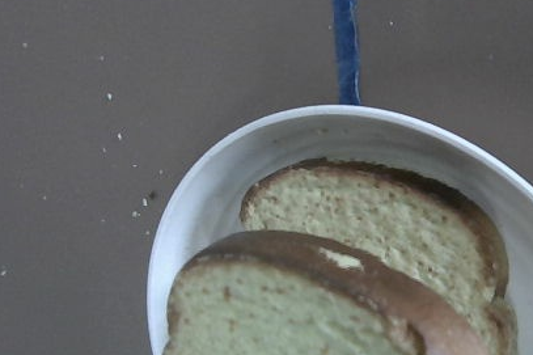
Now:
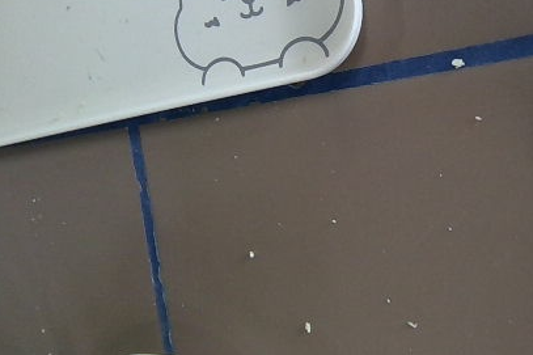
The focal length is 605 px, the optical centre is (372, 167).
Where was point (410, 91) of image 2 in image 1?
out of view
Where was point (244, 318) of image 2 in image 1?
[528, 37]
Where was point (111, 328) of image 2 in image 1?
[239, 80]
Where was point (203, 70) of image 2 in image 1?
out of view
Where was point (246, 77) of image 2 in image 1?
out of view
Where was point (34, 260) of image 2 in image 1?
out of view
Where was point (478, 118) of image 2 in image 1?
out of view
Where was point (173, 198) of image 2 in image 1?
out of view
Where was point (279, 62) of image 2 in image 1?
out of view
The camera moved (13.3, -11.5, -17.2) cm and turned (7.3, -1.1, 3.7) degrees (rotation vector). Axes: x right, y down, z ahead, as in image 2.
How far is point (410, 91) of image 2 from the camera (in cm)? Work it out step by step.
Same point in image 1: out of view, so can't triangulate
Estimated depth: about 30.6 cm
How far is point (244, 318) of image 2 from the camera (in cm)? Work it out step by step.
Same point in image 1: (528, 37)
Lens distortion: small
With the camera's turn undone = (528, 37) rotated by (-7.3, 1.1, -3.7) degrees = (531, 105)
Disparity in x = 531 - 244 = 287 px
Pixels from centre = 531 - 372 = 159 px
Depth = (focal length * move right - pixels from centre * move ahead) / disparity = (605 * 13.3 - 159 * (-17.2)) / 287 = (8046.5 - (-2734.8)) / 287 = 10781.3 / 287 = 37.6 cm
